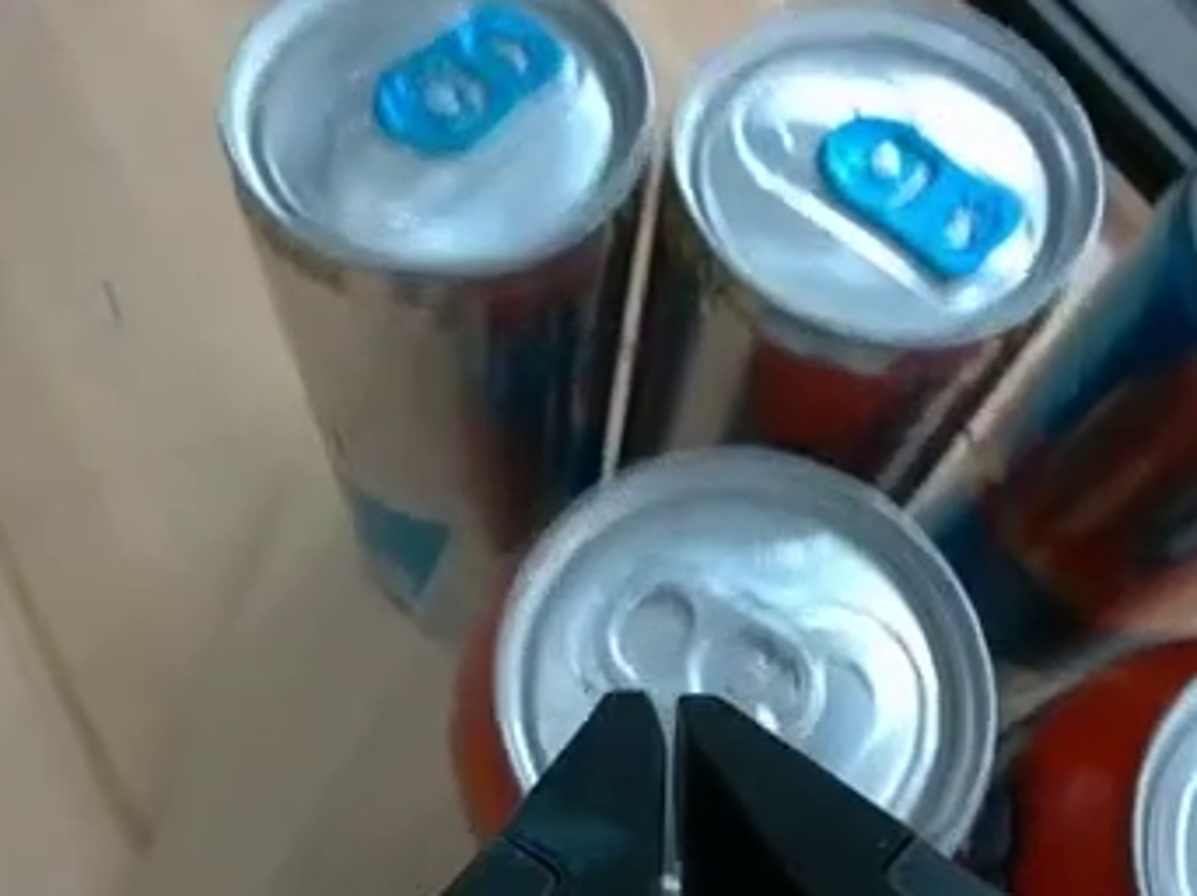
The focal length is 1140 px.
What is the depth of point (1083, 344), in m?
0.164
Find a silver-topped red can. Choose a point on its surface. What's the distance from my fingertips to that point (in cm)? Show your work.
Where the fingertips would meet: at (688, 751), depth ≈ 10.9 cm
Silver-topped red can: at (747, 652), depth ≈ 12.2 cm
Forward = object depth - fingertip depth = 12.2 - 10.9 = 1.3 cm
Right of the fingertips ≈ 0.7 cm
Down from the fingertips ≈ -0.8 cm
Straight-line distance = √(forward² + right² + down²) = √(1.3² + 0.7² + (-0.8)²) = 1.7 cm
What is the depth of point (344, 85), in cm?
13.7
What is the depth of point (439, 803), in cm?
23.8
